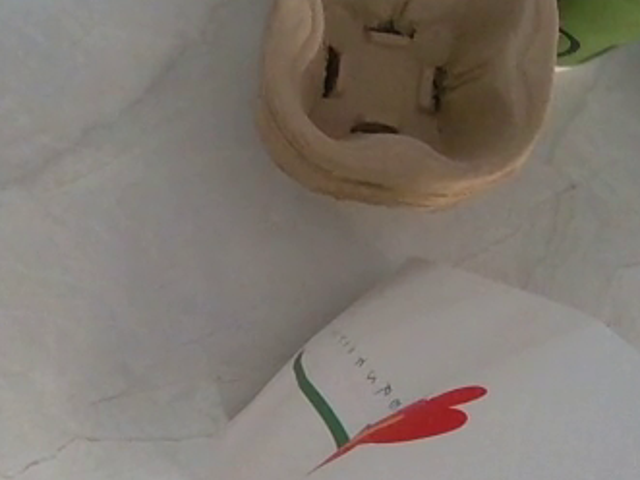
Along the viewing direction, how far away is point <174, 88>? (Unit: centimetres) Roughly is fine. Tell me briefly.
Point <174, 88> sits 35 cm from the camera.
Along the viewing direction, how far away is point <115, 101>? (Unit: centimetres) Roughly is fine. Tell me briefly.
Point <115, 101> sits 34 cm from the camera.
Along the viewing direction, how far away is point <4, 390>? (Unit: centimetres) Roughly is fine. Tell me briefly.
Point <4, 390> sits 31 cm from the camera.
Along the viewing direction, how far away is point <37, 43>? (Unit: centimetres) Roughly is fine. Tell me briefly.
Point <37, 43> sits 34 cm from the camera.
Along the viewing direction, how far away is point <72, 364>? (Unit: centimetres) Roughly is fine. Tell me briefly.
Point <72, 364> sits 32 cm from the camera.
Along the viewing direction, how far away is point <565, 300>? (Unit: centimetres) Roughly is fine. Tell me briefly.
Point <565, 300> sits 38 cm from the camera.
